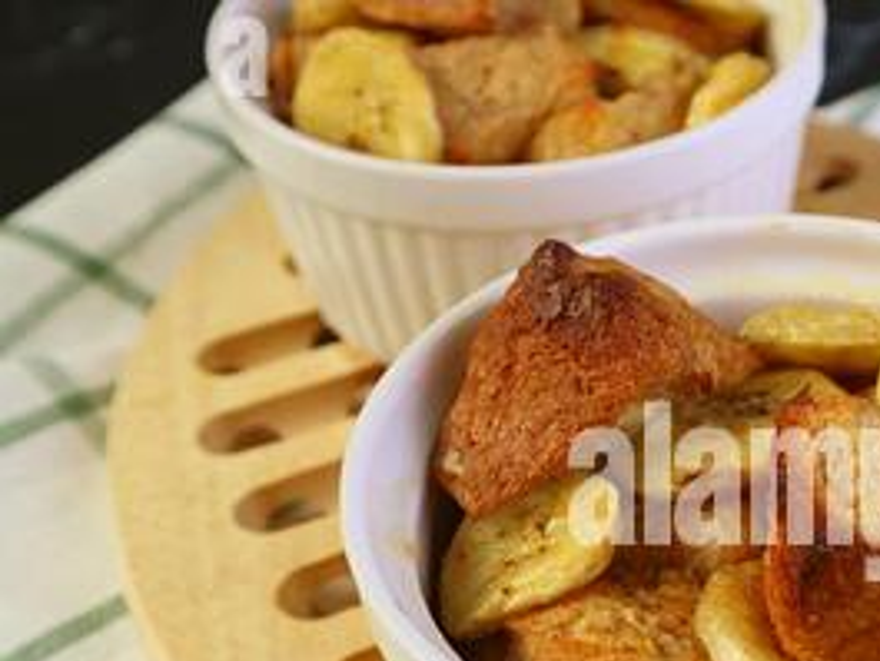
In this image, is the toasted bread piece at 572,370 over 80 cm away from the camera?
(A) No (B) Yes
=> A
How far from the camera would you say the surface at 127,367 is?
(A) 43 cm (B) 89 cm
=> A
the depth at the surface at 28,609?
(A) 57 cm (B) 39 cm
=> B
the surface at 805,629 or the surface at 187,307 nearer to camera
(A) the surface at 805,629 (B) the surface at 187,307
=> A
